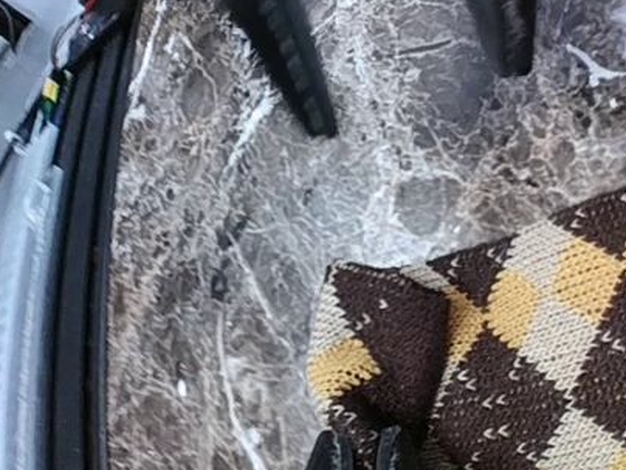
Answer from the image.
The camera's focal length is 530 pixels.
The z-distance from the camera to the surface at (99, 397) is 0.176 metres.
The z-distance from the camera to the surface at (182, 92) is 0.220 metres.
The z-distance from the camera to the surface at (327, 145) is 0.150 metres.
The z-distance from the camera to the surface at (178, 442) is 0.143 metres.
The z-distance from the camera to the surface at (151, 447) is 0.150 metres.
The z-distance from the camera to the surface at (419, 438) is 0.094 metres.
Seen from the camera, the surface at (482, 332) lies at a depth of 0.095 metres.
